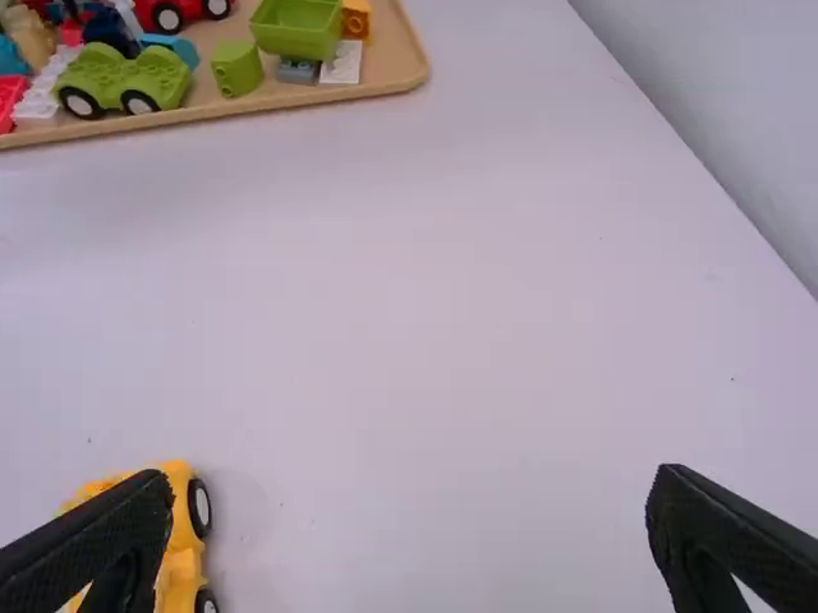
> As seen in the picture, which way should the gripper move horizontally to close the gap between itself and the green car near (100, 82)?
Left
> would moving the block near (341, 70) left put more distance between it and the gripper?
Yes
